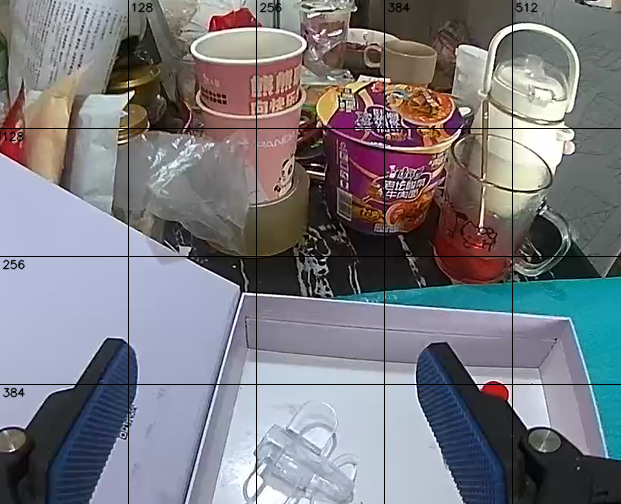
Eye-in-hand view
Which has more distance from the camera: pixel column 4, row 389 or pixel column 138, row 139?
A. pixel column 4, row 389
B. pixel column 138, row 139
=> B.
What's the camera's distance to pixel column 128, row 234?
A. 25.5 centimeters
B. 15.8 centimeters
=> A.
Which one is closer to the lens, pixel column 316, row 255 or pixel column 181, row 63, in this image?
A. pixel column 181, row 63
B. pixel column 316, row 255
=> B.
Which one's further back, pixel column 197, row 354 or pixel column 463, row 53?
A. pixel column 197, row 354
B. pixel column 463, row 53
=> B.
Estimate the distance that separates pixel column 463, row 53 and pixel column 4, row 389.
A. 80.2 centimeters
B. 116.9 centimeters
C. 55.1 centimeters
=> C.
